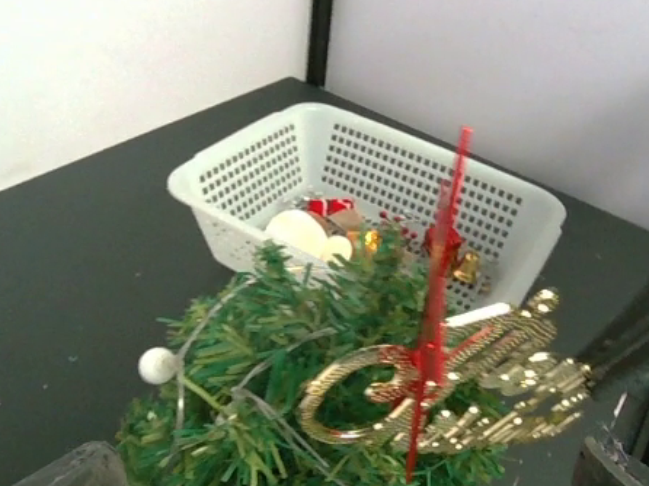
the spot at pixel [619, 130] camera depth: 0.80 m
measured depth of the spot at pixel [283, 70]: 1.03 m
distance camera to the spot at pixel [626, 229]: 0.77 m
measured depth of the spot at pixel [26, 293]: 0.57 m
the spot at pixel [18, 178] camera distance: 0.71 m
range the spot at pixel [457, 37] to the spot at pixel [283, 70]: 0.31 m
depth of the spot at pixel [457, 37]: 0.90 m
